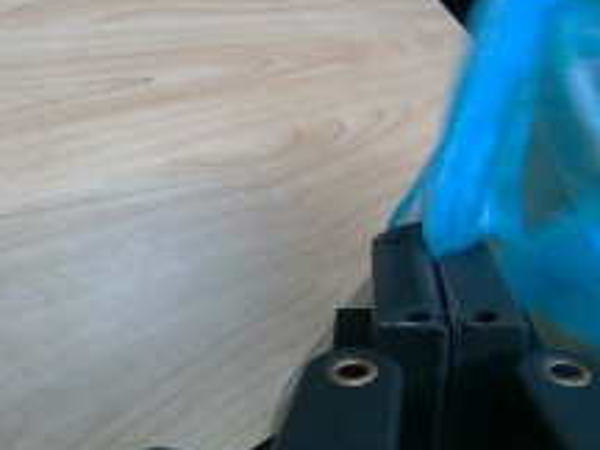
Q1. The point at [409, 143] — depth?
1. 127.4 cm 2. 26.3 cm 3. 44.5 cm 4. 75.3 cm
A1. 3

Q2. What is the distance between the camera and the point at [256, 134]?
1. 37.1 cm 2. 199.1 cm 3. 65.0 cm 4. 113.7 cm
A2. 1

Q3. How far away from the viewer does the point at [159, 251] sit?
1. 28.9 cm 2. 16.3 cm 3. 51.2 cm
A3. 1

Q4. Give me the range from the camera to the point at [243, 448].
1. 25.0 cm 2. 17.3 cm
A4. 1

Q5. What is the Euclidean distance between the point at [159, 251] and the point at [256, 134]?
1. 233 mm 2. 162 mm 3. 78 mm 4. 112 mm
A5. 4

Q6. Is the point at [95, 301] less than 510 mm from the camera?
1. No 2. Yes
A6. 2

